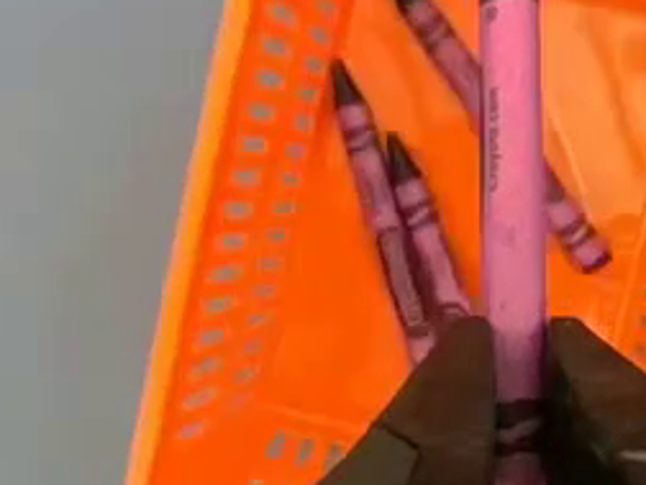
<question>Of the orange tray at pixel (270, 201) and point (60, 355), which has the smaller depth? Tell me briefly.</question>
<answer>The orange tray at pixel (270, 201) is closest.</answer>
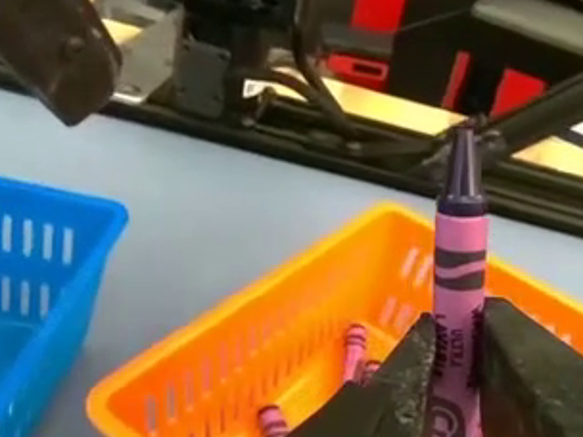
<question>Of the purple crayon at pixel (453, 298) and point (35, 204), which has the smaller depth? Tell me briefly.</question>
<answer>The purple crayon at pixel (453, 298) is closest.</answer>
